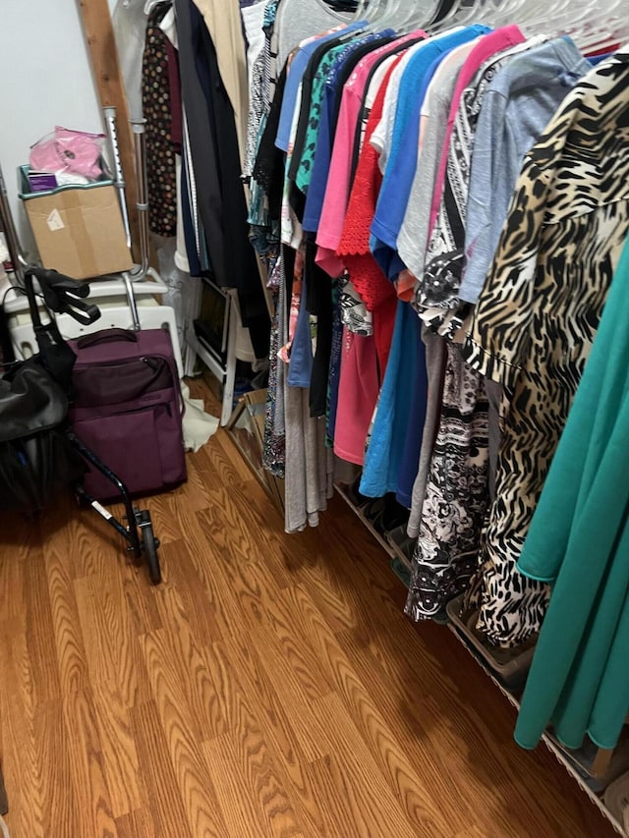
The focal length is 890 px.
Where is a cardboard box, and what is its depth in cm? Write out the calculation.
Position in the image: (79, 230)
Opposite edges: (23, 173), (130, 267)
Size in the image = √((130 − 23)² + (267 − 173)²) = 142 px
Actual size ≈ 45.4 cm
Depth = focal length × actual size ÷ size in the image = 890 × 45.4 ÷ 142 = 284.5 cm
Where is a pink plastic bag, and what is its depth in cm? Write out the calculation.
Position in the image: (69, 153)
Opposite edges: (30, 152), (100, 153)
Size in the image = √((100 − 30)² + (153 − 152)²) = 70 px
Actual size ≈ 22.7 cm
Depth = focal length × actual size ÷ size in the image = 890 × 22.7 ÷ 70 = 288.6 cm
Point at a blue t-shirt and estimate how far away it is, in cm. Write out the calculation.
Position in the image: (409, 144)
Opposite edges: (377, 262), (438, 38)
Size in the image = √((438 − 377)² + (262 − 38)²) = 232 px
Actual size ≈ 44.6 cm
Depth = focal length × actual size ÷ size in the image = 890 × 44.6 ÷ 232 = 171.1 cm
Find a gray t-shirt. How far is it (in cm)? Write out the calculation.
Position in the image: (510, 143)
Opposite edges: (459, 297), (549, 41)
Size in the image = √((549 − 459)² + (297 − 41)²) = 271 px
Actual size ≈ 47.7 cm
Depth = focal length × actual size ÷ size in the image = 890 × 47.7 ÷ 271 = 156.7 cm
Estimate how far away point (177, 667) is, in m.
2.429
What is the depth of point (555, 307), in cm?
154.8
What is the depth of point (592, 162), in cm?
147.5
